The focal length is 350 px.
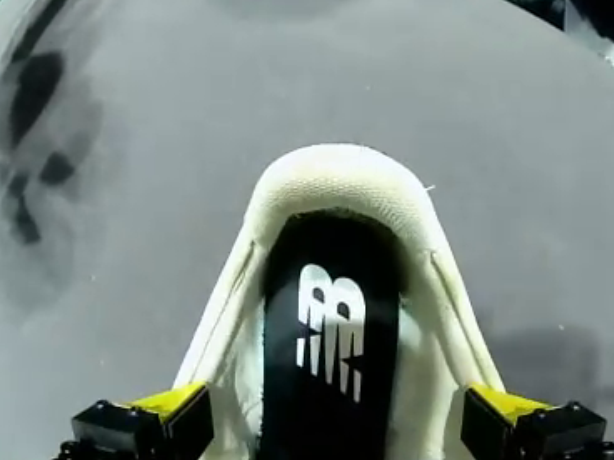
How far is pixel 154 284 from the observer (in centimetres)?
19.8

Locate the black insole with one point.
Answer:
(324,284)

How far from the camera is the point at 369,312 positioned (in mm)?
127

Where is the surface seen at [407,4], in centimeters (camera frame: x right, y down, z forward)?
(7.4, -18.7, 23.7)

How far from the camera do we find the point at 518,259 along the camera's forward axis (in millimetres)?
182

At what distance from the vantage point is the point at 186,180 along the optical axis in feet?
0.695

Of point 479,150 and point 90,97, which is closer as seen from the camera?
point 479,150

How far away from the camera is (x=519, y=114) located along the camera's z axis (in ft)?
0.675

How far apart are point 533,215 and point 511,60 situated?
0.129 metres

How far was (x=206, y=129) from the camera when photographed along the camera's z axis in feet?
0.721

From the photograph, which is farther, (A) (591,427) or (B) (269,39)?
(B) (269,39)

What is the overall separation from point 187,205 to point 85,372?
13.2 centimetres

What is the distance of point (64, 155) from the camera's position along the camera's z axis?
230mm

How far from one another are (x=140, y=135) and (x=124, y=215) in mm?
58

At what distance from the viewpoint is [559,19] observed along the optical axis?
0.501 metres

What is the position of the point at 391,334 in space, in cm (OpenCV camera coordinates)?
(3.2, 4.0, 12.7)

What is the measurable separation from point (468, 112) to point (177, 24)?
9.54 inches

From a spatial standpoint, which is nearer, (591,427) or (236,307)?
(591,427)
